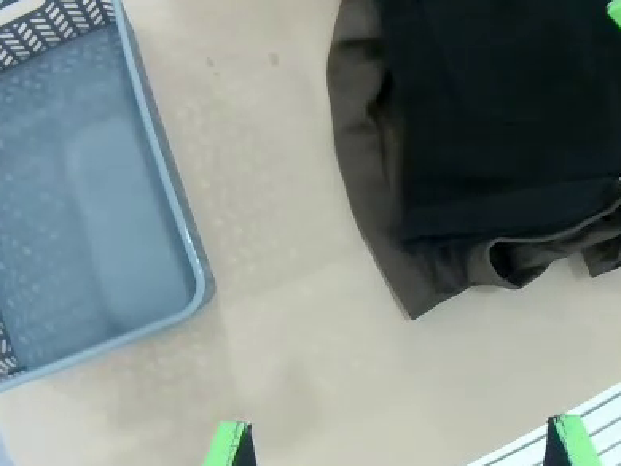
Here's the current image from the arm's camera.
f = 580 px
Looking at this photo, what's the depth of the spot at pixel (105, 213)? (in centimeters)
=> The camera is 48.6 centimeters from the spot at pixel (105, 213).
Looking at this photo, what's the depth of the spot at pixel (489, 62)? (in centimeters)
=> The camera is 42.7 centimeters from the spot at pixel (489, 62).
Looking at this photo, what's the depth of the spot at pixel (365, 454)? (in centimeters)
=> The camera is 47.3 centimeters from the spot at pixel (365, 454).
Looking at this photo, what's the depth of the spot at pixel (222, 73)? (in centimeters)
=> The camera is 51.0 centimeters from the spot at pixel (222, 73).
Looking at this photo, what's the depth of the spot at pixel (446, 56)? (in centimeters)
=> The camera is 43.3 centimeters from the spot at pixel (446, 56).
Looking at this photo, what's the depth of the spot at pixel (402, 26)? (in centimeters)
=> The camera is 44.1 centimeters from the spot at pixel (402, 26).
